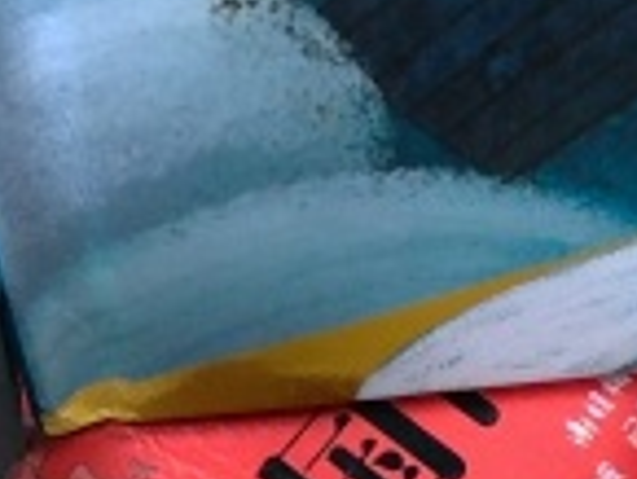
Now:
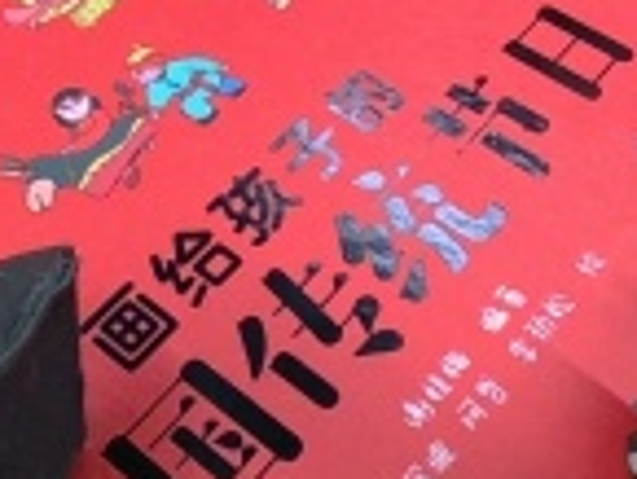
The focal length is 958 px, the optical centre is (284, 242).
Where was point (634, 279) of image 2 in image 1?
out of view
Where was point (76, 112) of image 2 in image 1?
hidden
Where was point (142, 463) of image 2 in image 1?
out of view
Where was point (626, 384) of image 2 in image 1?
out of view
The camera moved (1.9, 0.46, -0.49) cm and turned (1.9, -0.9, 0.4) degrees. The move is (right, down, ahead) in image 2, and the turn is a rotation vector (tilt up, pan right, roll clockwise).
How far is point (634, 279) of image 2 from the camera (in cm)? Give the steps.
Match in image 1: out of view, so can't triangulate
Estimated depth ≈ 11.5 cm
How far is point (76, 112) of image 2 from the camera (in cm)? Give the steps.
Match in image 1: hidden, so can't triangulate
Estimated depth ≈ 13.0 cm
